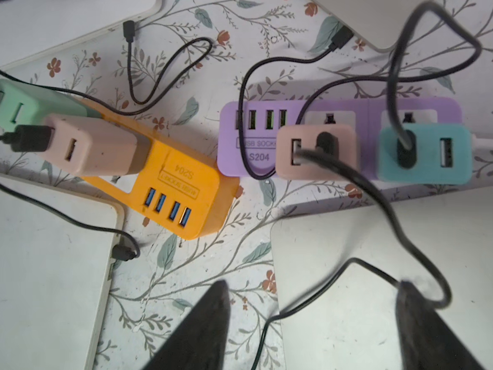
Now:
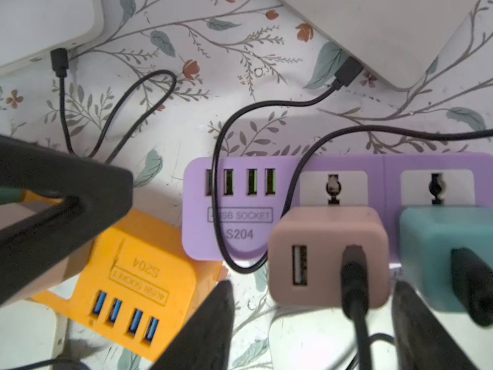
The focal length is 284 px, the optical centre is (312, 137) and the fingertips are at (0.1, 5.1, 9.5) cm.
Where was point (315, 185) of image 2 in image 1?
[316, 121]
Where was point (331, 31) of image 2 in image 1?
[329, 6]
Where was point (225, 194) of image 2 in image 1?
[249, 128]
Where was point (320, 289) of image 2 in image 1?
[310, 166]
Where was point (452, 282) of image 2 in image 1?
[398, 158]
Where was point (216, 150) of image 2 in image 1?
[240, 98]
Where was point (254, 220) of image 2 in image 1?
[270, 147]
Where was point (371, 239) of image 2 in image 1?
[344, 132]
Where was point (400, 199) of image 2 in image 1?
[379, 130]
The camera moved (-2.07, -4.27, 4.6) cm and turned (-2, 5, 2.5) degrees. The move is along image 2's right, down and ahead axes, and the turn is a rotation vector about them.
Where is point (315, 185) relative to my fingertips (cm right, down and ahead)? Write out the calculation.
Same point in image 1: (316, 121)
Lens distortion: small
Without the rotation = (316, 121) rotated by (2, -5, -2.5) degrees = (290, 111)
Disparity in y = 111 - 185 = -74 px
Pixels from centre = 111 - 137 = -26 px
Depth = (focal length * move down - pixels from centre * move ahead) / disparity = (284 * (-4.27) - (-26) * 4.6) / (-74) = (-1212.68 - (-119.6)) / (-74) = -1093.08 / (-74) = 14.8 cm
Right of the camera ≈ 0.1 cm
Down from the camera ≈ 2.3 cm
From the fingertips = (right, down, depth) - fingertips = (0.1, 2.3, 14.8) - (0.1, 5.1, 9.5) = (0.0, -2.8, 5.3) cm
If I closed now, would that point be between the fingertips? no
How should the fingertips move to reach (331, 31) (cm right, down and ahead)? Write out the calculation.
Same point in image 1: (329, 6)
Lens distortion: small, but non-square pixels can throw off triangulation
Depth by eye ≈ 16.6 cm
Right of the camera ≈ 1.1 cm
Down from the camera ≈ -5.8 cm
From the fingertips = (right, down, depth) - fingertips = (1.1, -5.8, 16.6) - (0.1, 5.1, 9.5) = (1.0, -10.9, 7.1) cm
If I closed now, would that point be between the fingertips? no
